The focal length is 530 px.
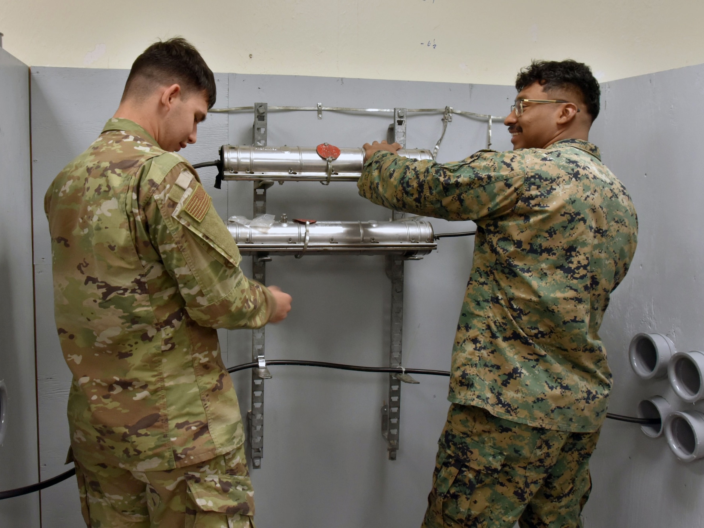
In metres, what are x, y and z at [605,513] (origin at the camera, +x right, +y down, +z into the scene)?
(0.83, 0.82, 1.77)

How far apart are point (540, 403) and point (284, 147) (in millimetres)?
952

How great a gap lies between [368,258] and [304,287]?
0.77ft

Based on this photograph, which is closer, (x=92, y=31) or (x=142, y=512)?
(x=142, y=512)

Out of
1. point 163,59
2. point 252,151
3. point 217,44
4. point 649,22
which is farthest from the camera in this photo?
point 649,22

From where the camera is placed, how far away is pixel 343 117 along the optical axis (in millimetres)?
1705

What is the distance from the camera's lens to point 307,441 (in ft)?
5.83

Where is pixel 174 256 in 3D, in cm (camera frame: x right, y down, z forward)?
(-33, -1, 96)

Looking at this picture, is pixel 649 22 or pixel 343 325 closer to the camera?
pixel 343 325

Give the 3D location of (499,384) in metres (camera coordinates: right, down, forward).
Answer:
(0.35, 0.28, 1.26)

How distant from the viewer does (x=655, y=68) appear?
2130 mm

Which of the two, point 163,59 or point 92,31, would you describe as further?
point 92,31

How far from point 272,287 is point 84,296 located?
0.41 meters

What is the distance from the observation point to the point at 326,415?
178 centimetres

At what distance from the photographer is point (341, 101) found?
1.70 meters

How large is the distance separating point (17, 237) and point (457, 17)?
1.61m

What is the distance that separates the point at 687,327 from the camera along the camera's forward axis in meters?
1.46

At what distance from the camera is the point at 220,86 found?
1.61 meters

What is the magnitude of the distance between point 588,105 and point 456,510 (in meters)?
1.08

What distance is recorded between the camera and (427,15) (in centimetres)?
189

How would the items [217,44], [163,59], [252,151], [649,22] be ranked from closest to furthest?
[163,59]
[252,151]
[217,44]
[649,22]

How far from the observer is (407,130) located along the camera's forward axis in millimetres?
1752

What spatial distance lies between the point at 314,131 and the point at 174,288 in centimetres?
85
